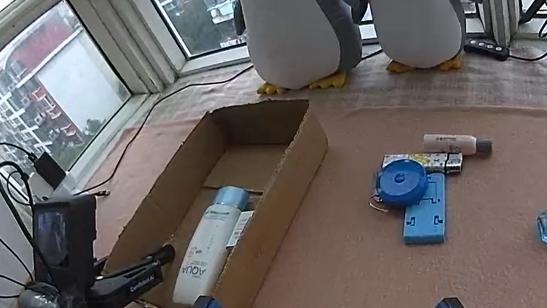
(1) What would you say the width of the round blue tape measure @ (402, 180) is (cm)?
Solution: 4.8 centimeters
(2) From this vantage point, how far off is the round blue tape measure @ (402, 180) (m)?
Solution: 0.342 meters
